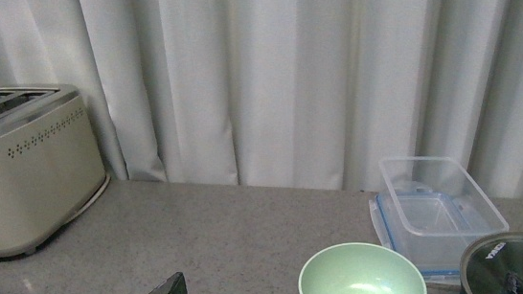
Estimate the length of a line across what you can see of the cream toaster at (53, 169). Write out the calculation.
Real size ≈ 22.9 cm
Edges: (53, 85), (53, 233)
Size in the image = 233 − 85 = 148 px
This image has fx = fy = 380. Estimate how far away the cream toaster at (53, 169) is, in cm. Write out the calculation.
Depth = focal length × real size ÷ size in the image = 380 × 22.9 ÷ 148 = 58.8 cm
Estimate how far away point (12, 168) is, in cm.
48.2
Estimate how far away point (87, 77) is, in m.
0.61
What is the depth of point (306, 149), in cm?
64.4
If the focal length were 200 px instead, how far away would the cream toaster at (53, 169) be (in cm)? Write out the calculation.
Depth = focal length × real size ÷ size in the image = 200 × 22.9 ÷ 148 = 30.9 cm
